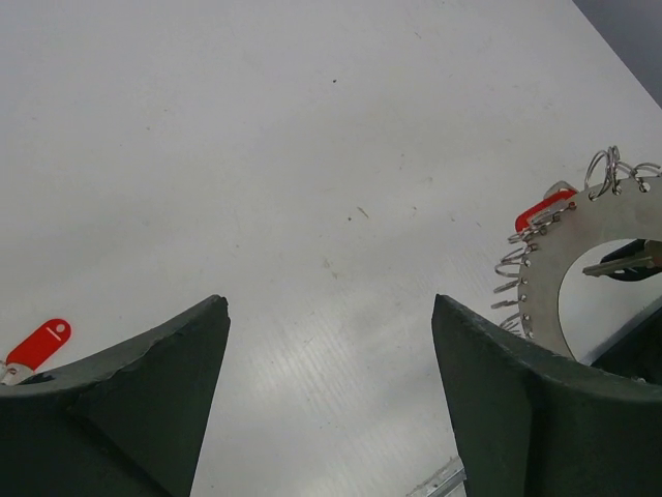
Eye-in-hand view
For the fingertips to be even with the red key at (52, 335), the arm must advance 63 mm.
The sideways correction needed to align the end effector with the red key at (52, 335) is 216 mm to the left.
